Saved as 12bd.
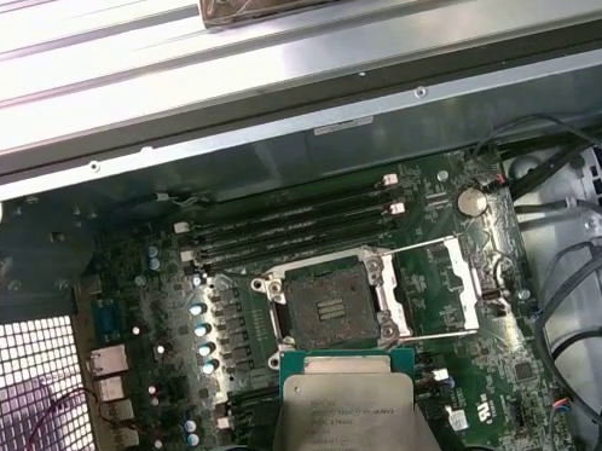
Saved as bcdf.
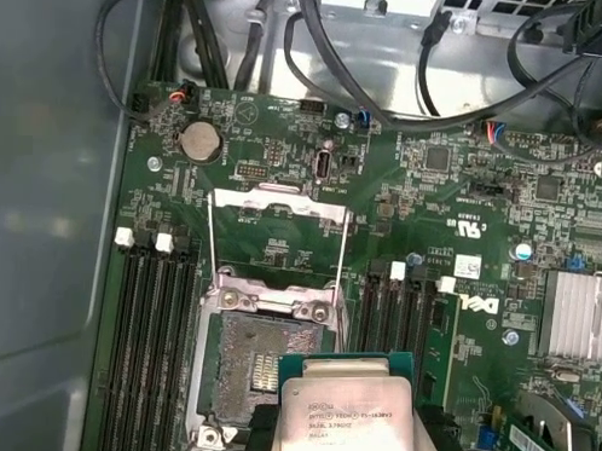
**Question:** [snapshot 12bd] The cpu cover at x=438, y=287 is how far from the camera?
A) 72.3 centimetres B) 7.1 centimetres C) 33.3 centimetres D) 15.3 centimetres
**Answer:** C

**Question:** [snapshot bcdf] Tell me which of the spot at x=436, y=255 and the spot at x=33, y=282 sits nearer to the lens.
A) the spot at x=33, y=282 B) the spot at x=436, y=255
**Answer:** A

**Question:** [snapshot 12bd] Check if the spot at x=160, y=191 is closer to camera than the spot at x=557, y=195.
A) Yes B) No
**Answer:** A

